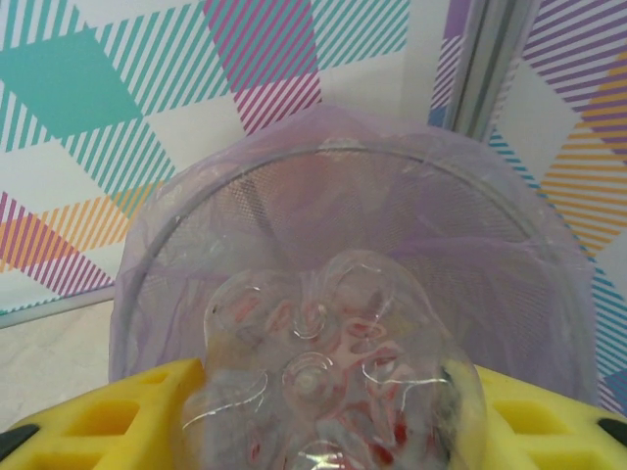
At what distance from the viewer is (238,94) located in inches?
14.69

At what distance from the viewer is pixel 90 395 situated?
0.239 ft

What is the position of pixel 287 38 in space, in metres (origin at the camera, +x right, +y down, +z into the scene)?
(-0.019, -0.175, 0.339)

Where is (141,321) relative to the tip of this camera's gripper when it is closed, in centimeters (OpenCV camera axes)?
(-9.9, 1.5, 13.1)

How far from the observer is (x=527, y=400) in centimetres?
6.9

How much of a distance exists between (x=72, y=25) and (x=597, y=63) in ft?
1.298

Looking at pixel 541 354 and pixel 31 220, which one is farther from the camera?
pixel 31 220

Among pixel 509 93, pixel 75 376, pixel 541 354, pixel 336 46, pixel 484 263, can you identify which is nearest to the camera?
pixel 541 354

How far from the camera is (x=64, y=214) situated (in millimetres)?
450

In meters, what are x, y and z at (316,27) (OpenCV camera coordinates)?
(0.007, -0.183, 0.336)

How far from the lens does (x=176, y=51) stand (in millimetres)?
325

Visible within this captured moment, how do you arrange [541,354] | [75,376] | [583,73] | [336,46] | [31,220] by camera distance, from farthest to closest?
[75,376]
[31,220]
[336,46]
[583,73]
[541,354]

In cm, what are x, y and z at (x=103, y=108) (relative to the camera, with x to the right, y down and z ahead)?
(-18.9, -11.8, 35.1)

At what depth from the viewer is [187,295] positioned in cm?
26.4

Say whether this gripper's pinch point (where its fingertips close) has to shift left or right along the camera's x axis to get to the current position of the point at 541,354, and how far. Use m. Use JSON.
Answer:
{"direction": "right", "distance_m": 0.127}

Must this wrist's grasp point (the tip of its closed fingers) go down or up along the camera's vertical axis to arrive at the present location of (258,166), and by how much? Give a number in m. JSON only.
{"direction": "up", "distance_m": 0.085}

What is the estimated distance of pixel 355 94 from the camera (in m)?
0.406

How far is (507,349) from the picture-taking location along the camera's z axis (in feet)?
0.859

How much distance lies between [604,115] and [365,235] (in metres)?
0.205

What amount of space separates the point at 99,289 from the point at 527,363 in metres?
0.572

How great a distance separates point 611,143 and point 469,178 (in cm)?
13.7

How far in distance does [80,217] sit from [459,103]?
464mm

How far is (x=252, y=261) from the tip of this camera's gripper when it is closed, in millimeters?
235

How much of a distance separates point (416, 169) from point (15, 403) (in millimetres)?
573

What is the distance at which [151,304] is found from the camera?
0.235 m

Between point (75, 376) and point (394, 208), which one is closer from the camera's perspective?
point (394, 208)

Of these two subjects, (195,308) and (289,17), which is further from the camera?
(289,17)
